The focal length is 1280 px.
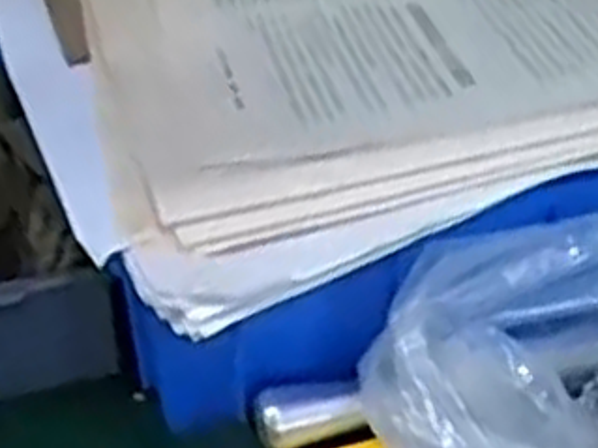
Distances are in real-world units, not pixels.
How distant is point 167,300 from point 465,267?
92 millimetres

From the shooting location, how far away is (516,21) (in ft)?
1.362

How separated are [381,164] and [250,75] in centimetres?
5.7

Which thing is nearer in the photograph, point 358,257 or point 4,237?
point 358,257

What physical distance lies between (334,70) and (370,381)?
98 mm

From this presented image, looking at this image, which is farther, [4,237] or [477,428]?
[4,237]

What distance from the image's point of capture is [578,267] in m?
0.393

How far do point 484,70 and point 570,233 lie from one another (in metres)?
0.057

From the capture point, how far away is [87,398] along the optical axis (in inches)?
17.86

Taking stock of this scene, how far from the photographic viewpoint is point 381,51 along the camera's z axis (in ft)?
1.353

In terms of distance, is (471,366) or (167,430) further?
(167,430)

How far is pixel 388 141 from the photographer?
374 mm

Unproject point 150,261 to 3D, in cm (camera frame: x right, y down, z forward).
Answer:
(-4.0, 1.0, 35.5)

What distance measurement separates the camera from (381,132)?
0.375 meters

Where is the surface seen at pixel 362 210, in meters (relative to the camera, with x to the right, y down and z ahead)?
(0.018, -0.004, 0.360)

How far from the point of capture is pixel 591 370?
1.377ft

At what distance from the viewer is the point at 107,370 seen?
1.478 ft

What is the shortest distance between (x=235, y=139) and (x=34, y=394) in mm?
140

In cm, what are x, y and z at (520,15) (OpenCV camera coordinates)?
(7.2, -6.8, 41.8)

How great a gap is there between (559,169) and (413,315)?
6.0 centimetres

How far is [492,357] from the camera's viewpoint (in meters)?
0.383
